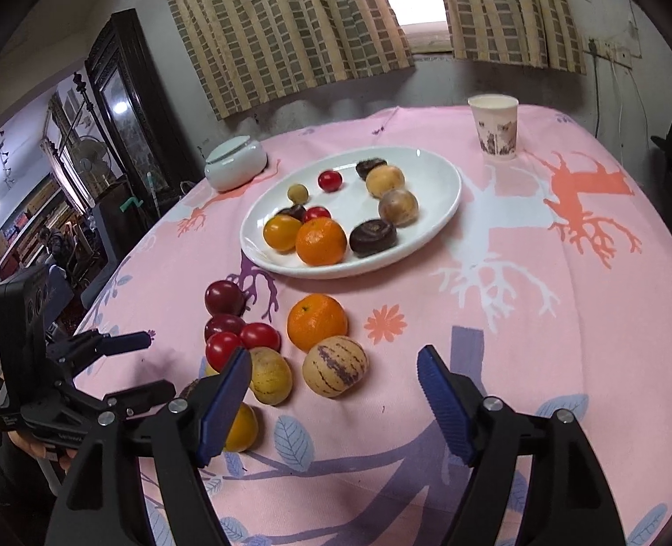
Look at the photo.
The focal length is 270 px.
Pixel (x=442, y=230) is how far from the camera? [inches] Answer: The z-distance from the camera to pixel (x=442, y=230) is 9.7 inches.
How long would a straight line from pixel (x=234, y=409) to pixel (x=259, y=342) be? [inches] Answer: In the real scene, pixel (x=234, y=409) and pixel (x=259, y=342) are separated by 4.3 inches, point to point.
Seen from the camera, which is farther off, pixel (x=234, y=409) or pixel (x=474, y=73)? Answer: Of pixel (x=234, y=409) and pixel (x=474, y=73), the one farther from the camera is pixel (x=474, y=73).
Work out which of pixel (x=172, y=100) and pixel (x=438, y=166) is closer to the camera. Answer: Of pixel (x=172, y=100) and pixel (x=438, y=166), the one in front from the camera's view is pixel (x=438, y=166).
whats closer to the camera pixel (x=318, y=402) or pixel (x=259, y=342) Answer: Between pixel (x=318, y=402) and pixel (x=259, y=342), the one closer to the camera is pixel (x=318, y=402).
